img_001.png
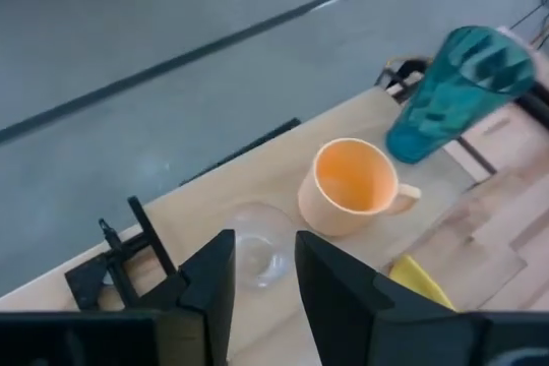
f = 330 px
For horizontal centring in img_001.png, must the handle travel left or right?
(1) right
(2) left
2
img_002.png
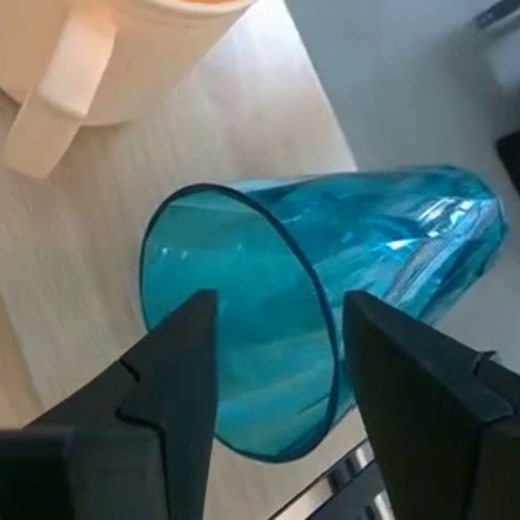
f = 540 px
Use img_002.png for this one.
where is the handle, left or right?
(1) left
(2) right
1
